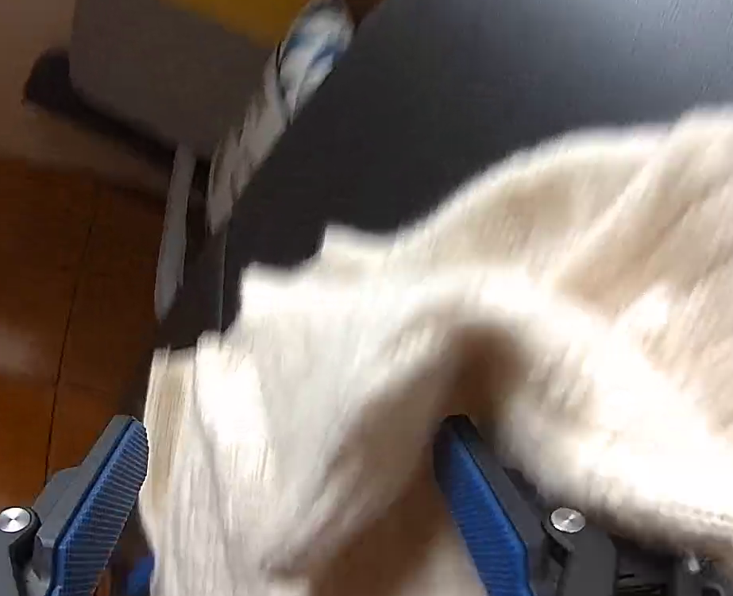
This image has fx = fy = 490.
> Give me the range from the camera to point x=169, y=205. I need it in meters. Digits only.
1.020
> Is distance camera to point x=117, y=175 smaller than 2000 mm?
yes
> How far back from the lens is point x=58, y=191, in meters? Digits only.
1.370
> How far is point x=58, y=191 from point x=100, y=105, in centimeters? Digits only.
51.2
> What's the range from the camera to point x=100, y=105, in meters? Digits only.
1.033
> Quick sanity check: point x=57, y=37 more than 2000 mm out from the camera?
no
